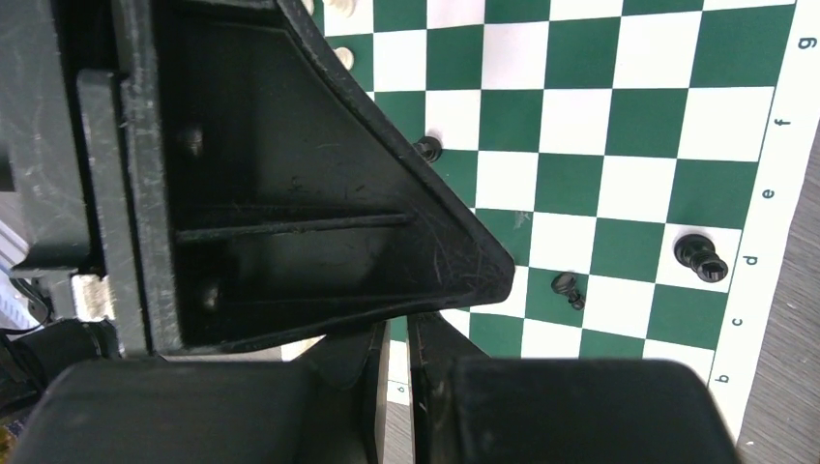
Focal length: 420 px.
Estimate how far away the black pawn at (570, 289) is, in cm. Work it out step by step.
Real span ≈ 2.4 cm
Edges: (557, 276), (584, 303)
Span in pixels = √((584 - 557)² + (303 - 276)²) = 38 px
Distance from the camera = focal length · real span / span in pixels = 420 · 2.4 / 38 = 26.5 cm
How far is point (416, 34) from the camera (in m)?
0.265
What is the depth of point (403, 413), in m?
0.343
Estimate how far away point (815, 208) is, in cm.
21.3
